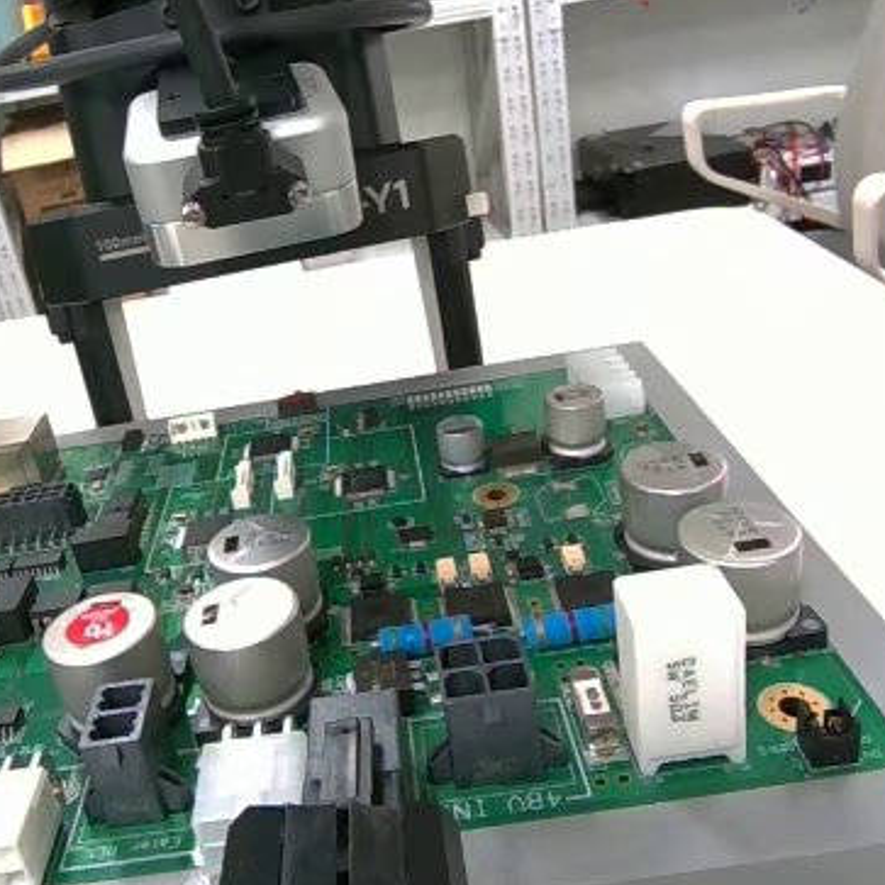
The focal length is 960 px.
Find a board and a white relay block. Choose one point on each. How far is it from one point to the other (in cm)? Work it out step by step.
Board: pixel (544, 510), depth: about 18.8 cm
White relay block: pixel (681, 652), depth: about 11.9 cm
Offset across the image: about 1.1 cm
Depth offset = 18.8 - 11.9 = 6.9 cm
Distance = sqrt(offset across the image^2 + depth offset^2) = sqrt(1.1^2 + 6.9^2) = 7.0 cm
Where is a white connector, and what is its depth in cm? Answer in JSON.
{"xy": [3, 835], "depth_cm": 12.1}
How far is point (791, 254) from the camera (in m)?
0.72
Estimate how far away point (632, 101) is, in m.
2.57
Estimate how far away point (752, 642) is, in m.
0.14
